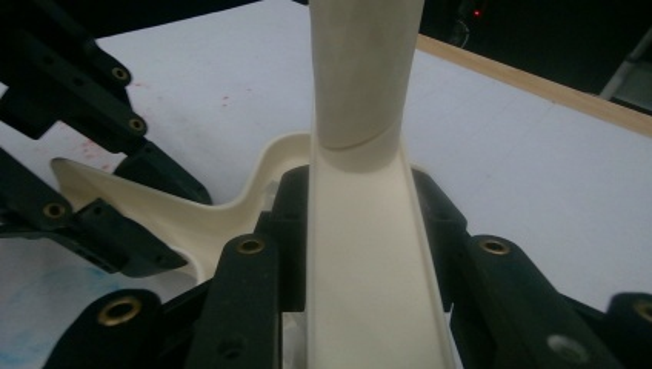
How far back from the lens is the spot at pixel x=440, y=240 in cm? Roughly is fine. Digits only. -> 8
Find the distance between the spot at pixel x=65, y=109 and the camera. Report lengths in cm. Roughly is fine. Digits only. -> 13
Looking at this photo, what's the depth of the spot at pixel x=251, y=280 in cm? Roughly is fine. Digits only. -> 6
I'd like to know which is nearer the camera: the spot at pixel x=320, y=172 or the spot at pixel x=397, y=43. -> spot at pixel x=397, y=43
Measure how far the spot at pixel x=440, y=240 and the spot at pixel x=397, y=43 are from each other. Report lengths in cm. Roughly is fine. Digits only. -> 5
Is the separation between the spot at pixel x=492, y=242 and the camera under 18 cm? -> yes
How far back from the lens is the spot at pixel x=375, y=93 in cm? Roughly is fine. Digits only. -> 8
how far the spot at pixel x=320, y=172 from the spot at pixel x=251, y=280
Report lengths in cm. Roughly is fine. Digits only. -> 4
